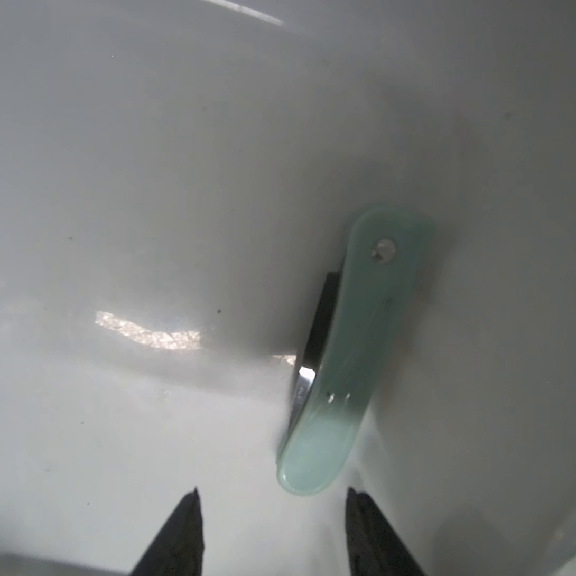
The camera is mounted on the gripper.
Aligning the TCP with the mint-green folding fruit knife @ (x=365, y=294) requires a shift to the right.
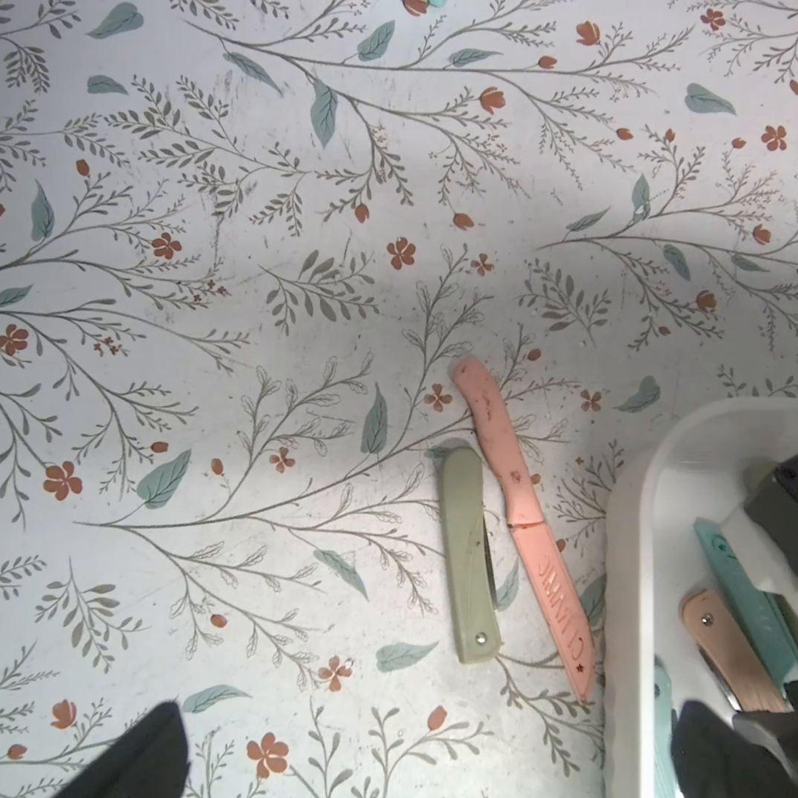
Aligning the TCP with the pink sheathed knife @ (x=499, y=442) requires a shift to the right.
